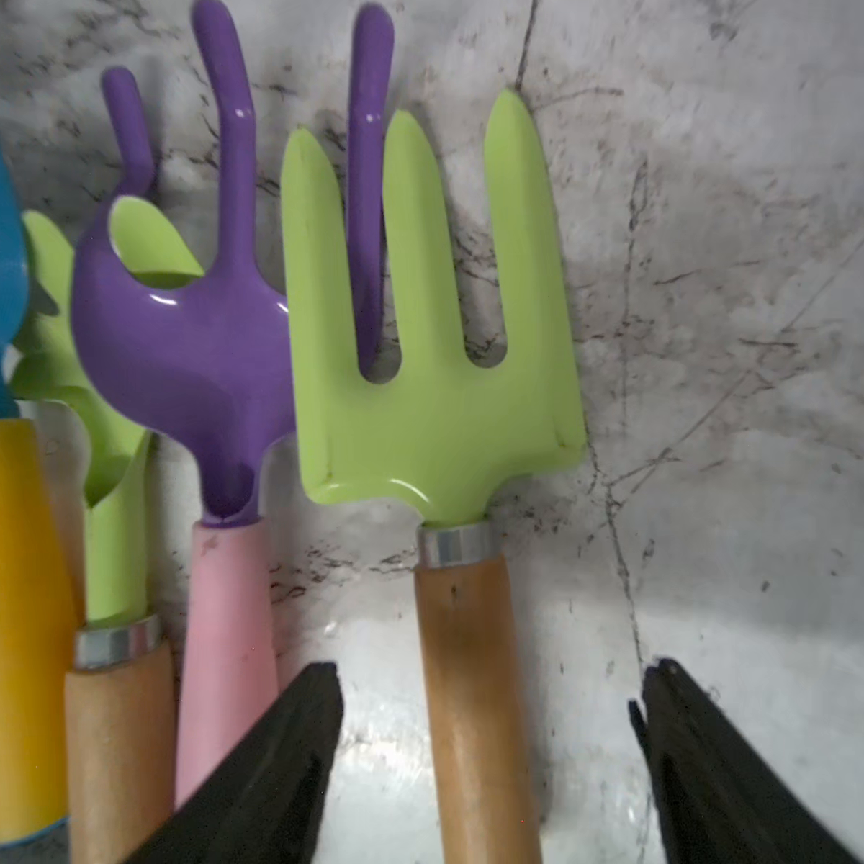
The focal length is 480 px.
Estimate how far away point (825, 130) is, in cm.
11.6
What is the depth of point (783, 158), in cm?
11.8
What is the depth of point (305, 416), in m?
0.115
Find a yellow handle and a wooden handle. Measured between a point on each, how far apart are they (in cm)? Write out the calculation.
Yellow handle: at (16, 607), depth ~ 12.6 cm
Wooden handle: at (487, 805), depth ~ 10.7 cm
Offset across the image ~ 12.8 cm
Depth offset = 12.6 - 10.7 = 1.9 cm
Distance = sqrt(offset across the image**2 + depth offset**2) = sqrt(12.8**2 + 1.9**2) = 12.9 cm
